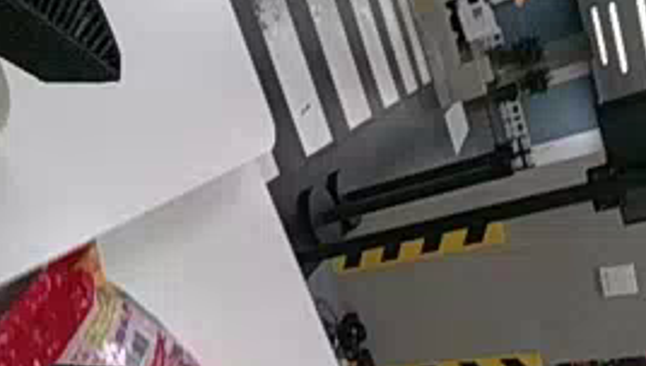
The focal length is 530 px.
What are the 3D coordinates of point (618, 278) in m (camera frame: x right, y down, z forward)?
(1.174, 0.380, 2.063)

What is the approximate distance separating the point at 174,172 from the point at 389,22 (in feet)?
15.49

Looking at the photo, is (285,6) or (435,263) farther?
(285,6)

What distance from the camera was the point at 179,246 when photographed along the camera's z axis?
0.49 metres

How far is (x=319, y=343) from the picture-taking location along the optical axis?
67.9cm

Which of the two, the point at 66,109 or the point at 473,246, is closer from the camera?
the point at 66,109

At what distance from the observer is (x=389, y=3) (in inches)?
202.34

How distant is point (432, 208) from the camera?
259.9cm

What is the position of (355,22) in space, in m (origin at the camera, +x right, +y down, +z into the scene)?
(0.233, -1.152, 3.876)

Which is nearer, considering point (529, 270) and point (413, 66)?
point (529, 270)

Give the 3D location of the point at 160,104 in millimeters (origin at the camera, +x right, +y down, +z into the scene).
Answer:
(-138, -66, 447)

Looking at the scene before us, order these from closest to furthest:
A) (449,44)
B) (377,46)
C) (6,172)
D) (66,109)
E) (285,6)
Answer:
(6,172) → (66,109) → (285,6) → (377,46) → (449,44)

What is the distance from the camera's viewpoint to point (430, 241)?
2278 millimetres

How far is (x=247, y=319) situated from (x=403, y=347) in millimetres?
2067

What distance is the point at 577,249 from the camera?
7.013 feet

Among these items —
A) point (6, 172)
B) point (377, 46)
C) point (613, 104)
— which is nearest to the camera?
point (6, 172)

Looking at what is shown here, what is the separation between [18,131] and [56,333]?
13.3cm

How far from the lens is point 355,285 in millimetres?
2526

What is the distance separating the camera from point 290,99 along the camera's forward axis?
2541 millimetres

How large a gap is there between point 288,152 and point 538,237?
1.14 m

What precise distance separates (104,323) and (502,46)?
15448 mm

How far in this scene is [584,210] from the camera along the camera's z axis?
84.10 inches

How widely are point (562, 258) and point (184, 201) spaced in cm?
201.8
